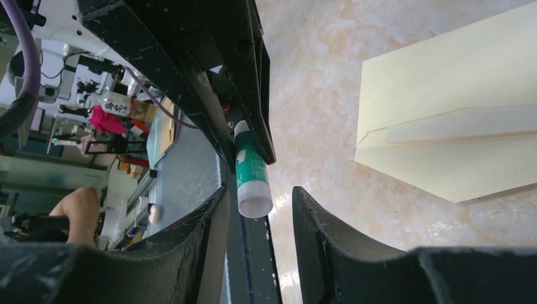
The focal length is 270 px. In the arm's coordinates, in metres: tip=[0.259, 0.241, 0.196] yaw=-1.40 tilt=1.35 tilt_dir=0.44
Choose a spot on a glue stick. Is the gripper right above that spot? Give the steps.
Glue stick: pixel (254, 196)
Spot straight below the gripper: (261, 191)
Offset right in the image: about -0.001 m
Offset up in the image: about -0.003 m
Image right, in the arm's axes = (cos(yaw), sin(yaw)) = (cos(-1.40), sin(-1.40)) = (0.170, -0.985)
Image up, in the arm's axes = (-sin(yaw), cos(yaw)) = (0.985, 0.170)
Move = offset right * image right + offset up * image up = -0.001 * (0.170, -0.985) + (-0.003) * (0.985, 0.170) = (-0.003, 0.000) m
Target = tip + move = (0.259, 0.241) + (-0.003, 0.000) = (0.256, 0.241) m
Length of the move = sqrt((-0.003)^2 + 0.000^2) = 0.003 m
Lined up (within 0.02 m)? 0.003 < 0.02, so yes
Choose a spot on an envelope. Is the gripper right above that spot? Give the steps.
Envelope: pixel (446, 132)
Spot straight below the gripper: (261, 191)
Offset right in the image: about 0.049 m
Offset up in the image: about 0.072 m
Image right, in the arm's axes = (cos(yaw), sin(yaw)) = (cos(-1.40), sin(-1.40)) = (0.170, -0.985)
Image up, in the arm's axes = (-sin(yaw), cos(yaw)) = (0.985, 0.170)
Move = offset right * image right + offset up * image up = 0.049 * (0.170, -0.985) + 0.072 * (0.985, 0.170) = (0.079, -0.036) m
Target = tip + move = (0.259, 0.241) + (0.079, -0.036) = (0.338, 0.205) m
Length of the move = sqrt(0.079^2 + (-0.036)^2) = 0.087 m
Lined up (within 0.02 m)? 0.087 >= 0.02, so no
